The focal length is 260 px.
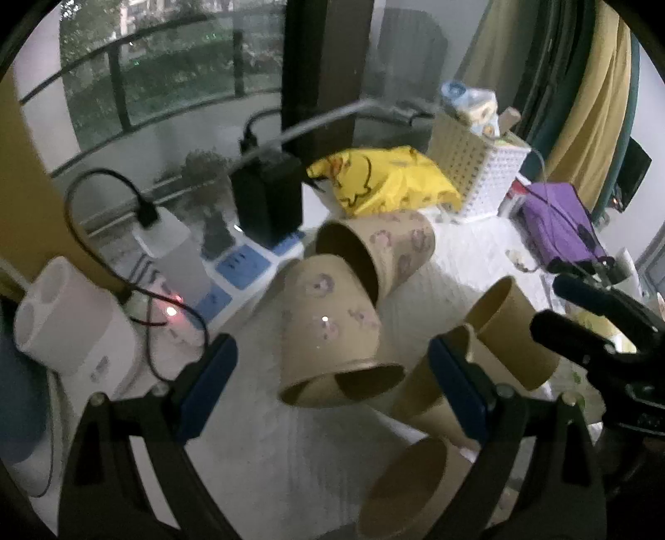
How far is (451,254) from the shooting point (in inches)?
9.79

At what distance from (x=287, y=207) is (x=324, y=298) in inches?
3.11

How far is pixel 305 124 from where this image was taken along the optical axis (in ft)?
0.471

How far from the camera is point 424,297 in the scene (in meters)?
0.213

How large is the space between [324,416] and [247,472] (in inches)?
2.67

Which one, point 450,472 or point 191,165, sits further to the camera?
point 191,165

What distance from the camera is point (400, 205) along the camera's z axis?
219 millimetres

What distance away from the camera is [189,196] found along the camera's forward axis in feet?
0.787

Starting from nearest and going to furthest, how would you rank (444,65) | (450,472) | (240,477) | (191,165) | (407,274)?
(450,472)
(240,477)
(407,274)
(191,165)
(444,65)

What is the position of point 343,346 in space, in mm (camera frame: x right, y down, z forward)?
(6, 36, 116)

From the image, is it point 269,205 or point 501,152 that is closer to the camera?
point 269,205

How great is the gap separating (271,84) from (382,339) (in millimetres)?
304

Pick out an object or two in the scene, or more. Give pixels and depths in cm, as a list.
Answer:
- patterned cup (328, 332): 12.2 cm

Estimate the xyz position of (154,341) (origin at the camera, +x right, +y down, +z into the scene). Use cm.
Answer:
(-14.1, 5.8, 16.2)

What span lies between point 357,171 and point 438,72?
368 millimetres

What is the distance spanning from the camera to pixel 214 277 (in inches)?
6.93

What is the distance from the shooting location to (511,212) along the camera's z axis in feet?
0.962

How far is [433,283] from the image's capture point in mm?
224
